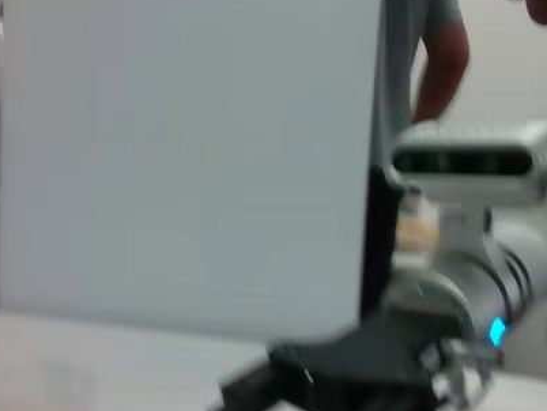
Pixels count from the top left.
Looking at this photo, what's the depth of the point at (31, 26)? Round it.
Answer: 85 cm
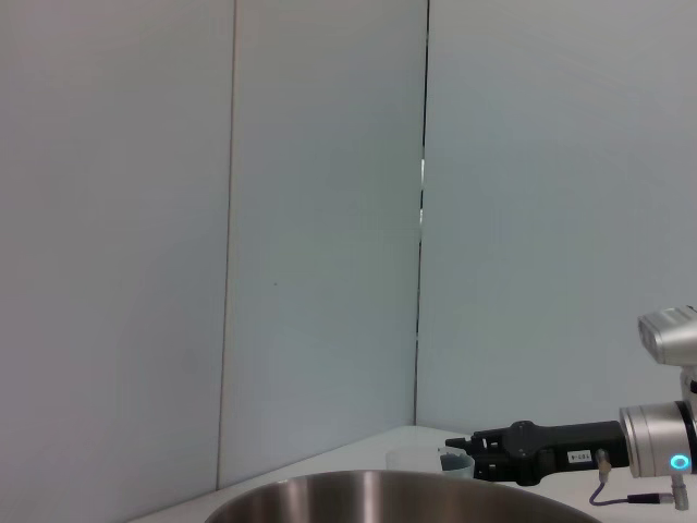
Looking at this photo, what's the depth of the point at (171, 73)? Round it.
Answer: 61 cm
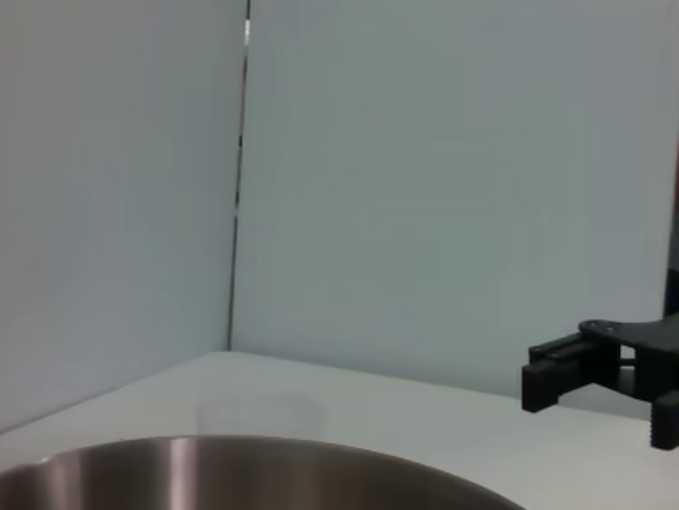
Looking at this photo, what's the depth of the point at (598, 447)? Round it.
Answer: 77 cm
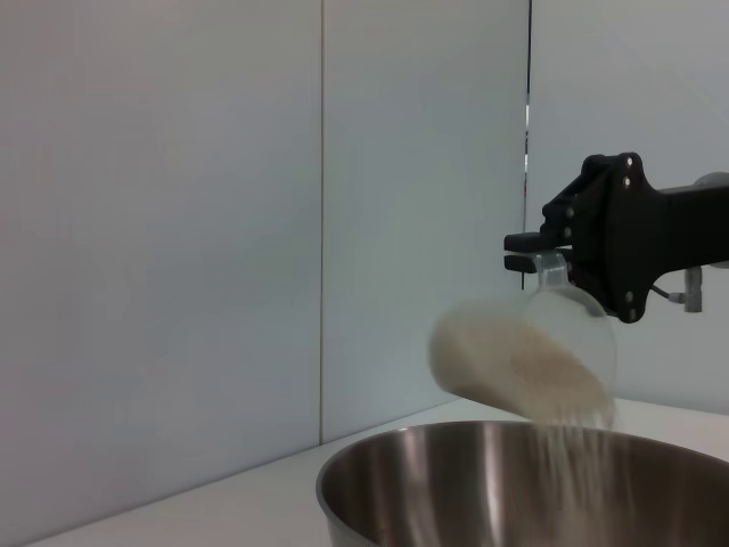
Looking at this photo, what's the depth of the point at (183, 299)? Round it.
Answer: 55 cm
